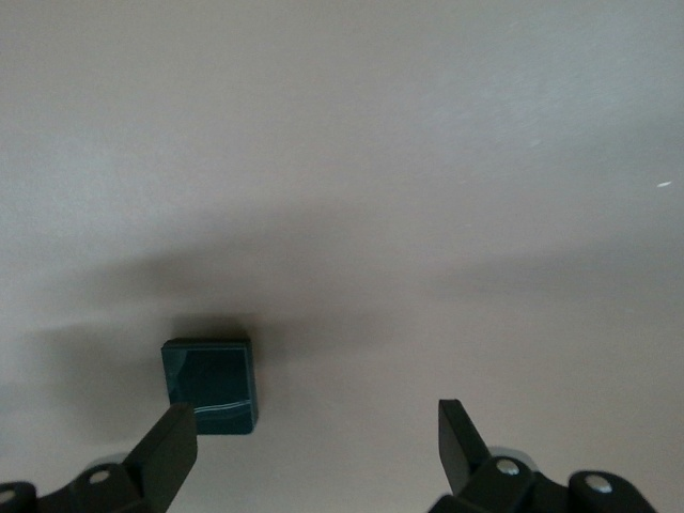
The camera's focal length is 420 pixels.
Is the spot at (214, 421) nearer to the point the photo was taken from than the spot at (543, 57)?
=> nope
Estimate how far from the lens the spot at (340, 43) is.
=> about 29.0 centimeters
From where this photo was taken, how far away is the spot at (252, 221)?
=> about 32.2 centimeters
